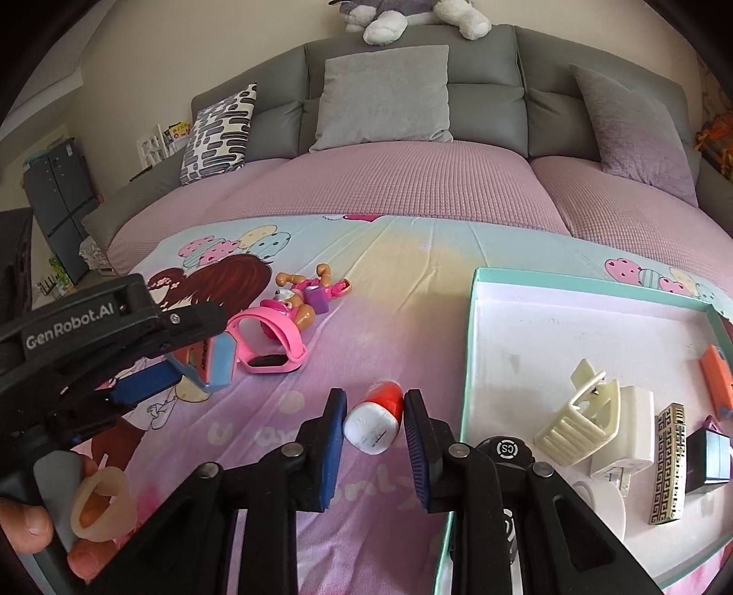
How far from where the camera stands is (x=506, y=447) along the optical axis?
12.2 centimetres

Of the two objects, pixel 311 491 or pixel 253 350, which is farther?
pixel 253 350

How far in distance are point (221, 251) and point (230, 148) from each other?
0.775m

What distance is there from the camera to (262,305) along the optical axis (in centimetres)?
20.0

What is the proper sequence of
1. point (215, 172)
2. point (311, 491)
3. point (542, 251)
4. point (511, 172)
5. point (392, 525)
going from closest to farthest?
point (311, 491) → point (392, 525) → point (542, 251) → point (511, 172) → point (215, 172)

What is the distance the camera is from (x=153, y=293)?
30.2cm

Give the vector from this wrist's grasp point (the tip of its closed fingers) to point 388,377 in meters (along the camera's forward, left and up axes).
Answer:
(0.056, -0.010, 0.001)

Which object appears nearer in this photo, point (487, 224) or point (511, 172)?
point (487, 224)

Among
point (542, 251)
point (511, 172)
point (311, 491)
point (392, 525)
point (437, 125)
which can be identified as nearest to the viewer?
point (311, 491)

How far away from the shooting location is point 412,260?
0.862 ft

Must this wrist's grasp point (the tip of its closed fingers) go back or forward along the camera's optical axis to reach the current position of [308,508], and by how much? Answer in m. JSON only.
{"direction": "back", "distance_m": 0.065}

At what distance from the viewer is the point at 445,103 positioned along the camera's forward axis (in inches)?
22.73

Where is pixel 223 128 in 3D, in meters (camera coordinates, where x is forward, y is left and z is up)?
(0.754, 0.549, 0.723)

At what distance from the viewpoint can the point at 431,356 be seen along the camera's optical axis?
0.191m

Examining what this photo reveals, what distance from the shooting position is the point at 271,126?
83.0cm

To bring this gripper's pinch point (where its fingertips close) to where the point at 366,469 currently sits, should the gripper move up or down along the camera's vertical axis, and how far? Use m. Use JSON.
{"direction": "down", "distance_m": 0.047}

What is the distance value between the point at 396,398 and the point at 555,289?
16.7 cm

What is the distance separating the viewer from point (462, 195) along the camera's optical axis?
0.377 m

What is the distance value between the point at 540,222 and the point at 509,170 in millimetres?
213

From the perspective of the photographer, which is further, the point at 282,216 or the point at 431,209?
the point at 282,216

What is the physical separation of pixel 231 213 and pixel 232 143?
57.7cm

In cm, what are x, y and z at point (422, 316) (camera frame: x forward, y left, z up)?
(21.5, -3.9, 0.5)

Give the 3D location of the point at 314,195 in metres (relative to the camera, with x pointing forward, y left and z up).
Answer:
(0.447, 0.099, 0.222)

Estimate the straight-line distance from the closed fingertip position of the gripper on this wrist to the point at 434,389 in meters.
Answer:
0.059

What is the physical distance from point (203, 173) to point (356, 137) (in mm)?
652

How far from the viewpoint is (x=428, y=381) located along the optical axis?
17.8cm

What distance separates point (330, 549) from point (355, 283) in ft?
0.687
